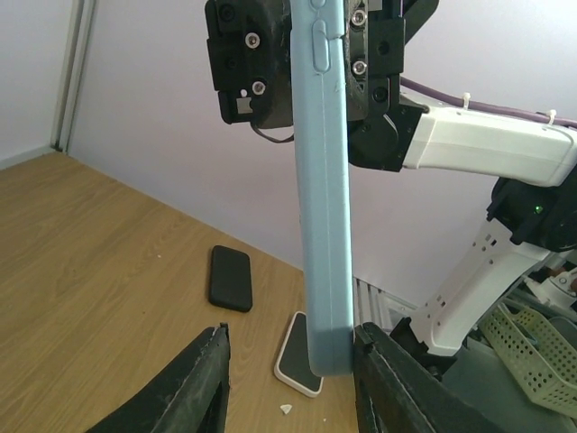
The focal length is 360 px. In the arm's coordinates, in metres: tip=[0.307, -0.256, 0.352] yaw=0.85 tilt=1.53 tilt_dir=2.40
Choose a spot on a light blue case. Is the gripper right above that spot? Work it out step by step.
Light blue case: pixel (317, 62)
Where the gripper would land: (290, 347)
Gap right in the image ≈ -0.023 m (as if seen from straight overhead; perspective puts the point's pixel right of the landing spot)
Gap up in the image ≈ 0.021 m
Image right, in the arm's axes = (cos(yaw), sin(yaw)) = (cos(0.85), sin(0.85)) = (0.660, 0.751)
Image up, in the arm's axes = (-sin(yaw), cos(yaw)) = (-0.751, 0.660)
Move = gap right × image right + gap up × image up = -0.023 × (0.660, 0.751) + 0.021 × (-0.751, 0.660) = (-0.031, -0.003) m
New position = tip + move = (0.307, -0.256) + (-0.031, -0.003) = (0.276, -0.259) m
Length of the move = √((-0.031)² + (-0.003)²) = 0.031 m
Lined up (within 0.02 m)? 0.031 ≥ 0.02, so no
